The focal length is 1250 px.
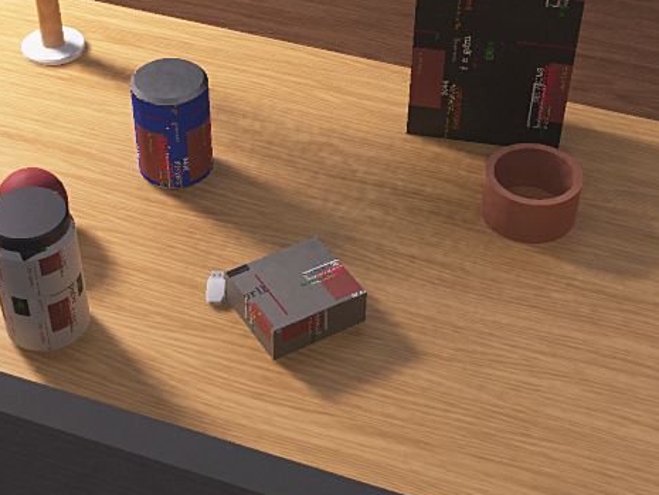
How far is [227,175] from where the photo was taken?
4.101ft

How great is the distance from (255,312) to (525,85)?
374 millimetres

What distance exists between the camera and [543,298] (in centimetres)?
113.0

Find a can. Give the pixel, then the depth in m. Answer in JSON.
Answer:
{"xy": [172, 122], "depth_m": 1.172}

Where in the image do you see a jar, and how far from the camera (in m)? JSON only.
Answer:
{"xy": [37, 268], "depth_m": 1.000}

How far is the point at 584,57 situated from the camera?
2.600m

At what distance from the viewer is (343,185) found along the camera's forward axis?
1.242 metres

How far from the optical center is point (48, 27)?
4.512 ft

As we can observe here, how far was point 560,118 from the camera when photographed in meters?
1.254

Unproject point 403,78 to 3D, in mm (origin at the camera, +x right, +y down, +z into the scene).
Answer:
(81, -185, 1376)

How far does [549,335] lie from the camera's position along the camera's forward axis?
1.097 m

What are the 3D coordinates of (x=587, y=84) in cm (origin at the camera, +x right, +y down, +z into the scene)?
(51.8, -32.7, 253.1)

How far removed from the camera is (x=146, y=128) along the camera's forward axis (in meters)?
1.184

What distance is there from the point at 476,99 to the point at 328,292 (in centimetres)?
29.8

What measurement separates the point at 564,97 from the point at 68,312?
0.528 meters
